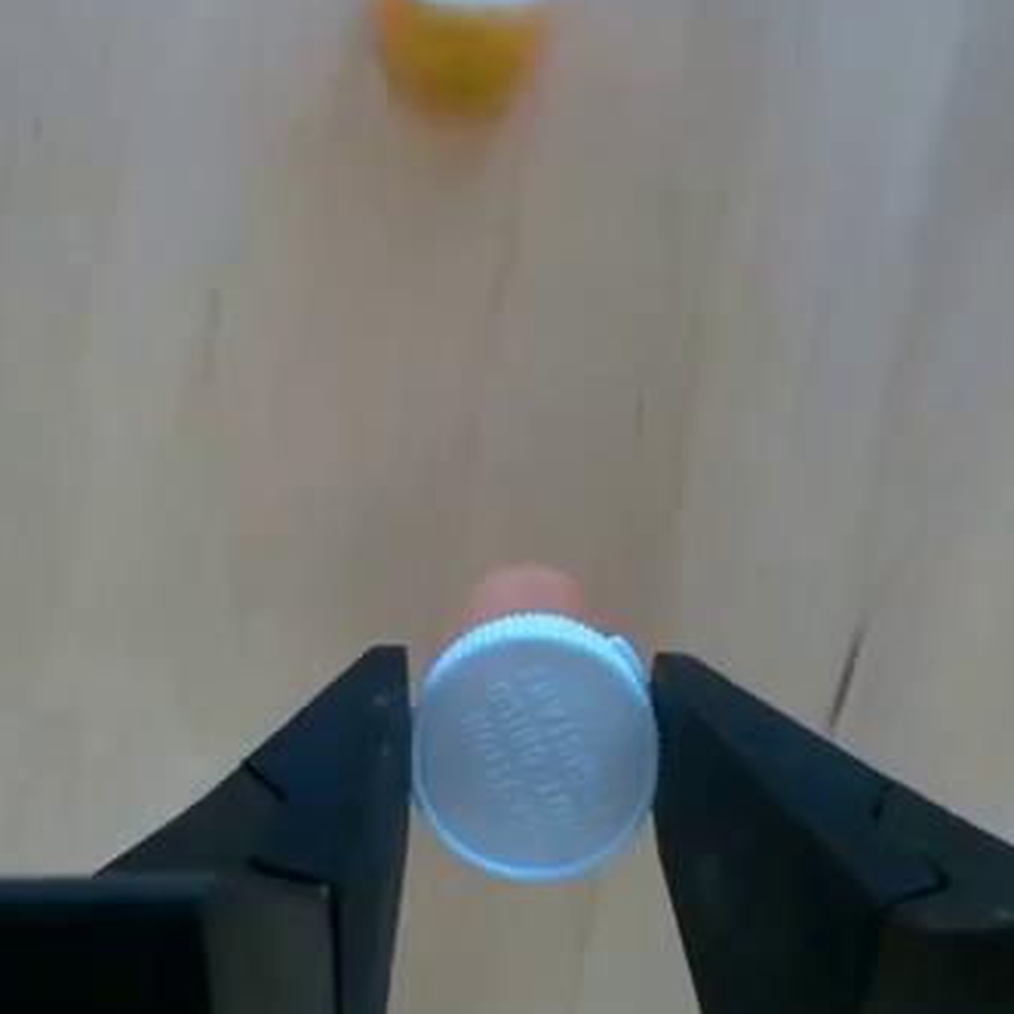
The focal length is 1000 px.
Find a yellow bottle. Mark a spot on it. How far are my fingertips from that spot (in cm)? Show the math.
Where the fingertips would meet: pixel (536, 704), depth ≈ 11.0 cm
Yellow bottle: pixel (459, 16), depth ≈ 18.5 cm
Forward = object depth − fingertip depth = 18.5 − 11.0 = 7.5 cm
Right of the fingertips ≈ -0.7 cm
Down from the fingertips ≈ -11.5 cm
Total distance = √(forward² + right² + down²) = √(7.5² + (-0.7)² + (-11.5)²) = 13.7 cm
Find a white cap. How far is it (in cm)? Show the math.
Location: (536, 751)
Edges: (534, 616), (534, 880)
Apparent size = 880 − 616 = 264 px
Actual size ≈ 2.6 cm
Depth = focal length × actual size ÷ apparent size = 1000 × 2.6 ÷ 264 = 9.8 cm
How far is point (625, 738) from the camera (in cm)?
9.8
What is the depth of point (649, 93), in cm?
23.3
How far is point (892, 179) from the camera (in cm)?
23.7
